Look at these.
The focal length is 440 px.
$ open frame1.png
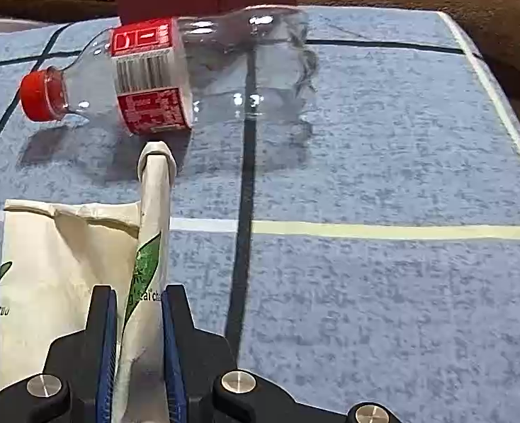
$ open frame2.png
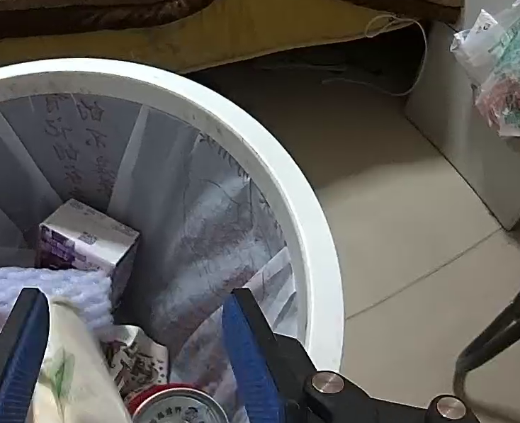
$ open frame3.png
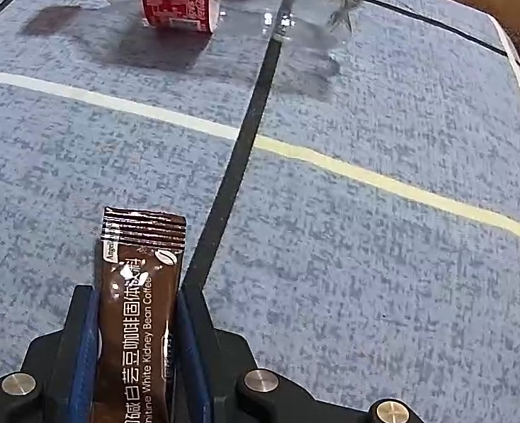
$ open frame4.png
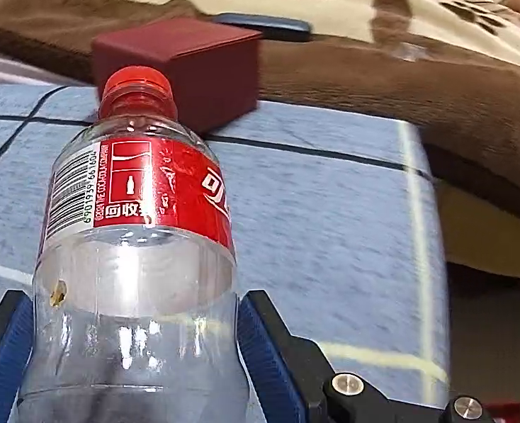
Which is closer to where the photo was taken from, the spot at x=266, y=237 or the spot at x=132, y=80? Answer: Depth-wise, of the spot at x=266, y=237 and the spot at x=132, y=80, the nearer is the spot at x=132, y=80.
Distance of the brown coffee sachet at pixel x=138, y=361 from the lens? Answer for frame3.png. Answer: The brown coffee sachet at pixel x=138, y=361 lies at roughly 10.4 centimetres from the camera.
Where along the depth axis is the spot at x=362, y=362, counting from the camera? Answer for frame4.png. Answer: The estimated depth of the spot at x=362, y=362 from the camera is 21.1 centimetres.
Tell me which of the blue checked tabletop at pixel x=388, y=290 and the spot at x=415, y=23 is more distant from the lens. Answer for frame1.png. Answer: Checking the blue checked tabletop at pixel x=388, y=290 against the spot at x=415, y=23, the farther from the camera turns out to be the spot at x=415, y=23.
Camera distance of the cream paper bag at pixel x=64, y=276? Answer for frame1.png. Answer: The cream paper bag at pixel x=64, y=276 is at a depth of 11.8 centimetres.
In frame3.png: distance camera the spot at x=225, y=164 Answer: In camera coordinates, the spot at x=225, y=164 has a depth of 15.8 centimetres.
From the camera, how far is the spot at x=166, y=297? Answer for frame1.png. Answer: In camera coordinates, the spot at x=166, y=297 has a depth of 10.7 centimetres.
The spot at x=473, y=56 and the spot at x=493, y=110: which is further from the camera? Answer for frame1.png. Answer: Of the spot at x=473, y=56 and the spot at x=493, y=110, the one sitting further away is the spot at x=473, y=56.
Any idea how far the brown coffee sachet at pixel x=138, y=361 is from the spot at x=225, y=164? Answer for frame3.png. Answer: A string stretched from the brown coffee sachet at pixel x=138, y=361 to the spot at x=225, y=164 would measure 7.9 centimetres.
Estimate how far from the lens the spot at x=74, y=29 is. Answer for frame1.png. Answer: The spot at x=74, y=29 is at a depth of 31.1 centimetres.
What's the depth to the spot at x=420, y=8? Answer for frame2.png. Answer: Along the camera's viewing axis, the spot at x=420, y=8 is 71.4 centimetres out.
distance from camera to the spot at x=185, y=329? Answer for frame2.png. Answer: Measured from the camera, the spot at x=185, y=329 is 23.3 centimetres away.
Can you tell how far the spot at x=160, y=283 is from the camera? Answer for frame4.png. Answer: The distance between the lens and the spot at x=160, y=283 is 10.5 centimetres.
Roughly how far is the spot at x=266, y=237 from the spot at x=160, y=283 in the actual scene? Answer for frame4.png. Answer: A straight line from the spot at x=266, y=237 to the spot at x=160, y=283 would be 16.3 centimetres long.
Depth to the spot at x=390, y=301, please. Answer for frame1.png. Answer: The image puts the spot at x=390, y=301 at a depth of 16.7 centimetres.
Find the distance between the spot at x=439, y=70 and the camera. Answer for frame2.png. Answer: The spot at x=439, y=70 lies at roughly 81.4 centimetres from the camera.
